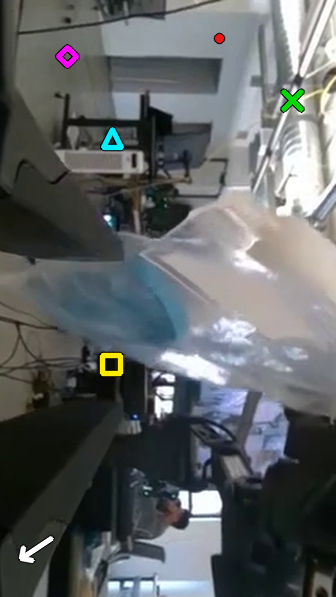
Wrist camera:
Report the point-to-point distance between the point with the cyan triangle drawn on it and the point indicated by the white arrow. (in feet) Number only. 15.3
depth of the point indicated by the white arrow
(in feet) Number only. 0.2
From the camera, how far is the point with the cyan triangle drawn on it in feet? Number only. 14.5
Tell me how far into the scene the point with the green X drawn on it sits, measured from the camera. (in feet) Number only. 15.7
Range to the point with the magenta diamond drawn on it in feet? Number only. 14.2
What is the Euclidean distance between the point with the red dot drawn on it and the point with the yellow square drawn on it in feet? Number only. 17.7
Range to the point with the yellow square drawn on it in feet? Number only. 3.4
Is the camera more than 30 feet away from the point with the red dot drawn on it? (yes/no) No.
